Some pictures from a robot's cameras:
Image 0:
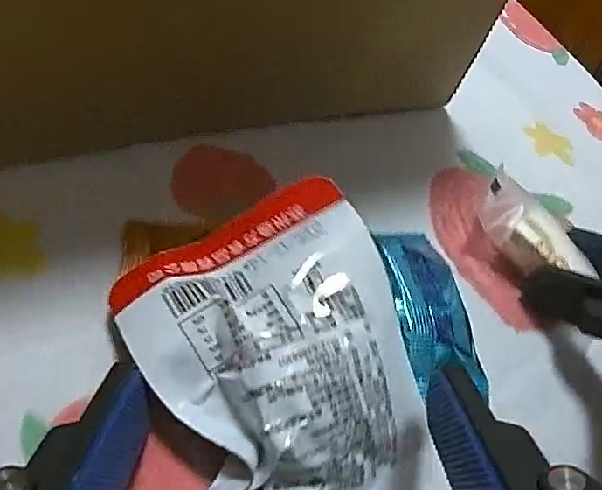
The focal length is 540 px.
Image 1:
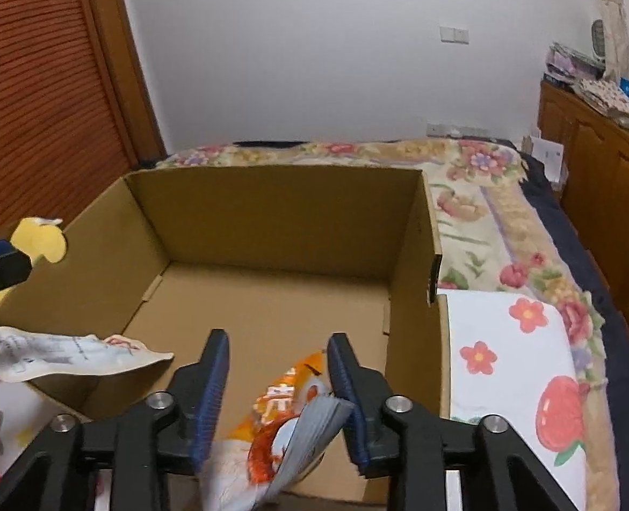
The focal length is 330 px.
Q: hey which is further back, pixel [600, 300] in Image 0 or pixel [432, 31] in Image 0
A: For pixel [600, 300] in Image 0 versus pixel [432, 31] in Image 0, the deeper object is pixel [432, 31] in Image 0.
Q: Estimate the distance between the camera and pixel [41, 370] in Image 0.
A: The camera sees pixel [41, 370] in Image 0 at a depth of 12.1 centimetres.
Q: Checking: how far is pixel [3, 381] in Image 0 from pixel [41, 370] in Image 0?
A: Pixel [3, 381] in Image 0 and pixel [41, 370] in Image 0 are 1.1 centimetres apart.
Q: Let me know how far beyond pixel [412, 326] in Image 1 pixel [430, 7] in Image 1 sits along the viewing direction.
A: The distance from the camera to pixel [430, 7] in Image 1 minus the distance to pixel [412, 326] in Image 1 comes out to 115.3 centimetres.
